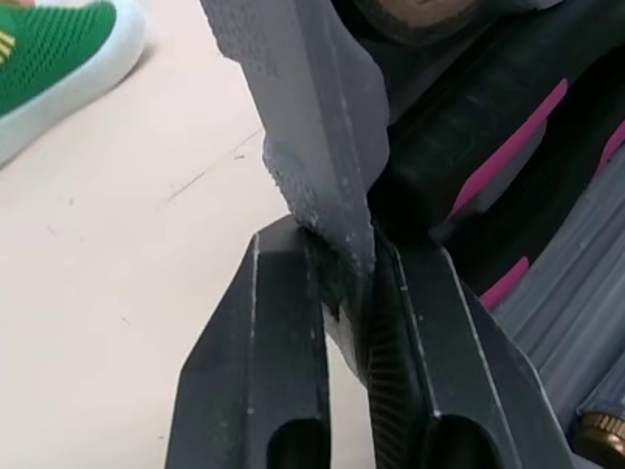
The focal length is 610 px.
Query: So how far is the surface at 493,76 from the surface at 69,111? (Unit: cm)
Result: Roughly 34.5 cm in a straight line.
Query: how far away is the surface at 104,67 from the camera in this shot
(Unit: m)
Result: Its depth is about 0.375 m.
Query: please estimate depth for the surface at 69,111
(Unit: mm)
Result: Approximately 376 mm.
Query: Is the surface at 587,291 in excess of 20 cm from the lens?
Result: no
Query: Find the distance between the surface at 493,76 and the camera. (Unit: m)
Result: It's about 0.086 m away.
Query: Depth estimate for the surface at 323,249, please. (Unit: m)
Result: I'd estimate 0.081 m.
